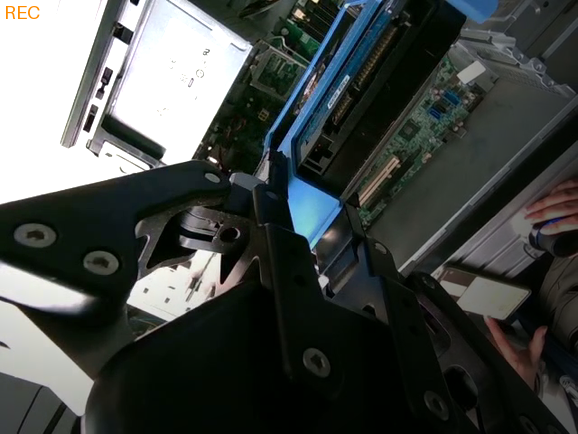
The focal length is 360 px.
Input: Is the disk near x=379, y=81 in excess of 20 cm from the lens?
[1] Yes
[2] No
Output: [2]
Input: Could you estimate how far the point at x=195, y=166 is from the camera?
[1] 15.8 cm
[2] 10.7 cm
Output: [2]
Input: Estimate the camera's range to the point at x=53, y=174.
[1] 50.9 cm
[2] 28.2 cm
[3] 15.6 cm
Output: [1]
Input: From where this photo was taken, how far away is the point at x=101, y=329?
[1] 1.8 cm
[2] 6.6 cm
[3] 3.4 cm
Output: [2]
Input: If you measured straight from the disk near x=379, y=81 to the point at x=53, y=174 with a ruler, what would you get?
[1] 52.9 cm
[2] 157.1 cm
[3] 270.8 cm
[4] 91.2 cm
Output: [1]
